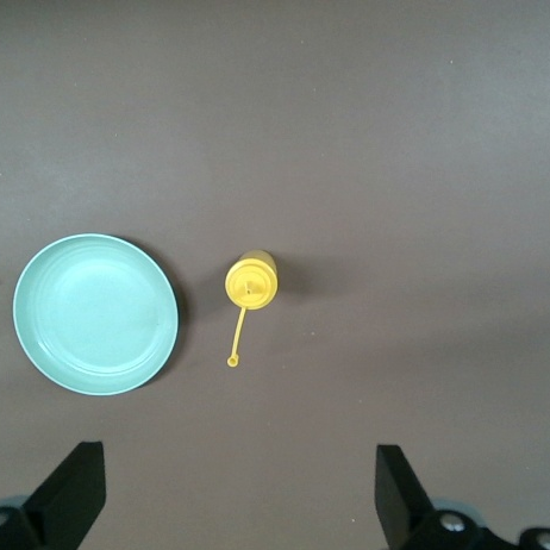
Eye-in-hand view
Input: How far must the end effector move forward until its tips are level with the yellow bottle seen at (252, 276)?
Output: 25.6cm
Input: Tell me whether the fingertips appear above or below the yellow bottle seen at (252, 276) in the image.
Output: Below
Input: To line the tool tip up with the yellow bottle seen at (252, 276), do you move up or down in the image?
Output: Up
